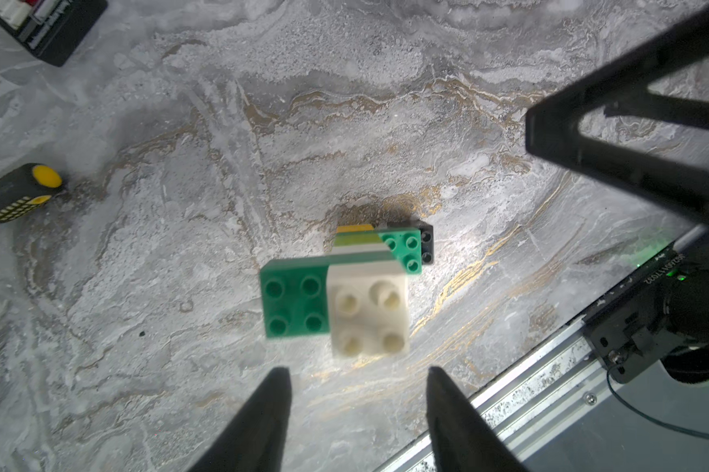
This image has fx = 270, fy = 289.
* **sideways alignment to the green head brick at (400,238):** 0.034 m right.
* **forward TCP travel left to the green head brick at (400,238):** 0.130 m.
